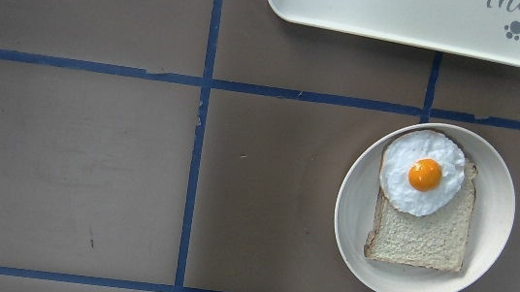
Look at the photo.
Work out how far the egg at (x=421, y=170) is from the camera's viewpoint. I need it in cm. Number only. Answer: 46.5
From this photo, how wide is the egg at (x=421, y=170)? I need it in cm. Number only. Answer: 9.1
For this image, determine the depth of the plate at (x=394, y=280). I need it in cm. Number only. Answer: 51.0
